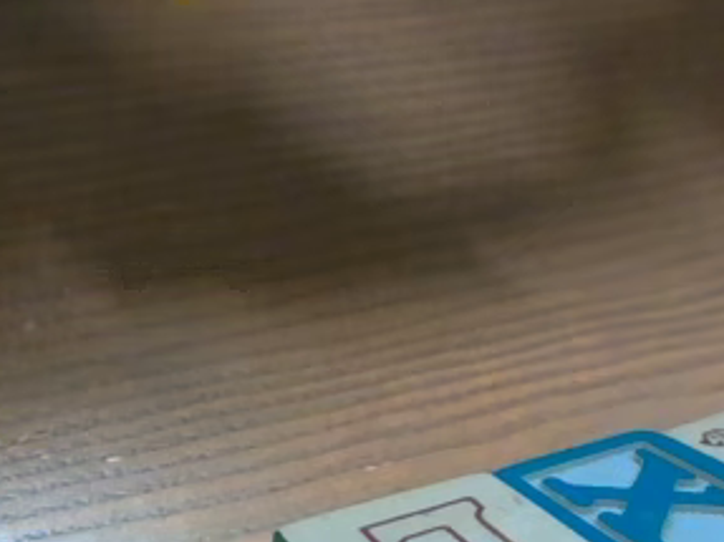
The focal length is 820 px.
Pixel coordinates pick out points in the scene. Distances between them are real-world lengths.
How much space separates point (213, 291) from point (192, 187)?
0.022 meters

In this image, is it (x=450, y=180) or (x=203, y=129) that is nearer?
(x=203, y=129)

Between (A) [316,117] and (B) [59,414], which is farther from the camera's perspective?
(A) [316,117]

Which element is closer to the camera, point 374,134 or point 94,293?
point 94,293

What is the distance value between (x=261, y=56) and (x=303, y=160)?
0.077ft

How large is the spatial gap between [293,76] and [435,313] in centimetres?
6.2

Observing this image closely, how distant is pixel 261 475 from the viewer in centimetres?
17.3

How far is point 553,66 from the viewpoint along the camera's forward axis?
8.38 inches

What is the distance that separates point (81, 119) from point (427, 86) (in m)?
0.080

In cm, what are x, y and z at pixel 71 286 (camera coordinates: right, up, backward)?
(-5.7, -0.3, -15.6)

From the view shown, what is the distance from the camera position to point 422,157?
195 mm

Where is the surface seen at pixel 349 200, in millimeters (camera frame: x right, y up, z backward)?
(-3, 15, -185)

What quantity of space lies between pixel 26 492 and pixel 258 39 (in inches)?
4.13

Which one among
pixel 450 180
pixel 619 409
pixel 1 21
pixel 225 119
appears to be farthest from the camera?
pixel 619 409

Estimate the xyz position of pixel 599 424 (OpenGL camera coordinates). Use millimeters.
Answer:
(60, -40, -217)

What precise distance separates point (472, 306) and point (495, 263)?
12mm

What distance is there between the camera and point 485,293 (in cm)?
20.2

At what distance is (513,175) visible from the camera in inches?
8.12

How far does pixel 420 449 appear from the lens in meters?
0.192

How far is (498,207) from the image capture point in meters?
0.204

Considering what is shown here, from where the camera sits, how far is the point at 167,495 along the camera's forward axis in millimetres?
163

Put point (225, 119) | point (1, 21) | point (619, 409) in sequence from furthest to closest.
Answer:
point (619, 409) → point (225, 119) → point (1, 21)

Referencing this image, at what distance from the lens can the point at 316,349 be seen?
18.0 cm
